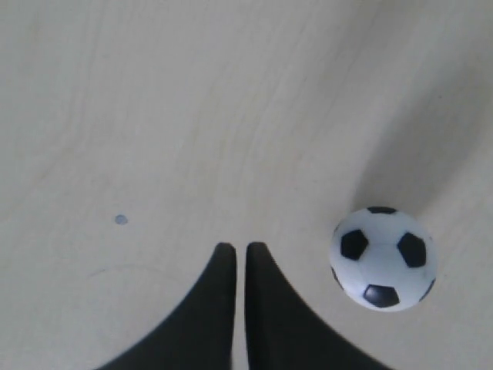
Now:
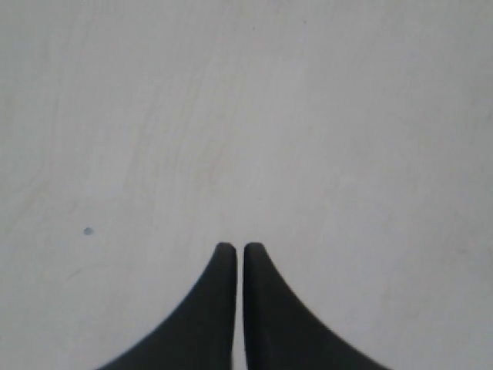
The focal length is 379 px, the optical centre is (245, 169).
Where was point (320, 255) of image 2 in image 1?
[431, 301]
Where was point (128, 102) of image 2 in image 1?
[196, 48]
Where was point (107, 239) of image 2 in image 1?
[144, 233]
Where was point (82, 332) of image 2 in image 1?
[99, 346]
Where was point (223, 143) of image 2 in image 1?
[322, 124]
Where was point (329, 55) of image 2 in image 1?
out of view
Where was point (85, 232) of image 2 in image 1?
[117, 220]
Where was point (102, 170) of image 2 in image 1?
[148, 140]
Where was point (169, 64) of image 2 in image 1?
out of view
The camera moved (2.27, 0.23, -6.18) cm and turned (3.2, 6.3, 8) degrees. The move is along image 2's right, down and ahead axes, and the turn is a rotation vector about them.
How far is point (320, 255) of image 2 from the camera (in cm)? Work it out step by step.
In image 1: (431, 301)
Lens distortion: small
Corrected for the turn = (431, 301) rotated by (-3.2, -6.3, -8) degrees = (402, 294)
Disparity in x = 402 - 320 = 82 px
Pixels from centre = 402 - 245 = 157 px
Depth = (focal length * move right - pixels from centre * move ahead) / disparity = (379 * 2.27 - 157 * (-6.18)) / 82 = (860.33 - (-970.26)) / 82 = 1830.59 / 82 = 22.3 cm
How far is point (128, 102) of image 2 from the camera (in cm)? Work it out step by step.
In image 1: (196, 48)
Lens distortion: small
Corrected for the turn = (196, 48) rotated by (-3.2, -6.3, -8) degrees = (139, 79)
Disparity in y = 79 - 102 = -23 px
Pixels from centre = 79 - 169 = -90 px
Depth = (focal length * move down - pixels from centre * move ahead) / disparity = (379 * 0.23 - (-90) * (-6.18)) / (-23) = (87.17 - 556.2) / (-23) = -469.03 / (-23) = 20.4 cm
